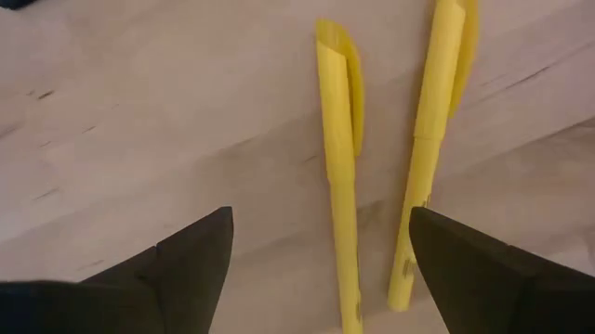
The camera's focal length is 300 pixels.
Operator: Which ways, and how much each, should the gripper shift so its fingertips land on the yellow marker @ (453, 40)? In centimeters, please. Round it. Digits only. Count right and up and forward as positive.
Robot: [5, 6, 2]
